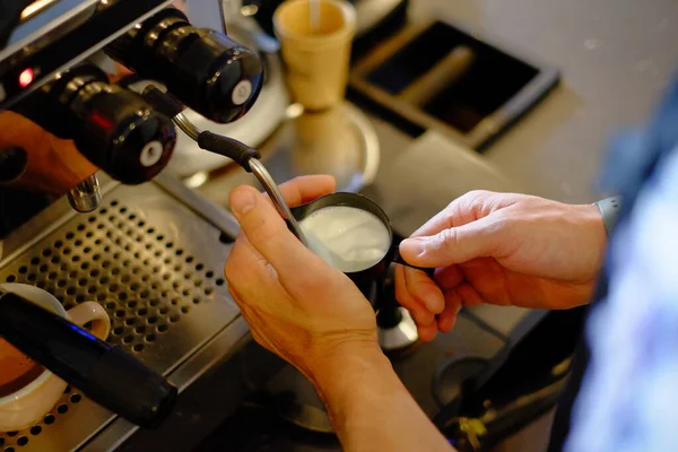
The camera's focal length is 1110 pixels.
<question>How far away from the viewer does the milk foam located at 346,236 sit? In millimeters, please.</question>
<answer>834 mm.</answer>
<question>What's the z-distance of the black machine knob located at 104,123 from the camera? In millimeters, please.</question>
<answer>641 mm.</answer>
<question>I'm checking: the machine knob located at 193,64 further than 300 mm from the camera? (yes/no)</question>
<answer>Yes.</answer>
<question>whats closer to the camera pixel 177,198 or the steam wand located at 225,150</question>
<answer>The steam wand located at 225,150.</answer>
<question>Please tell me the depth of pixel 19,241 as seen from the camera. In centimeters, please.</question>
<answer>84.4 cm.</answer>
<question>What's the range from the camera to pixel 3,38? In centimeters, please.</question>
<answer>63.0 cm.</answer>
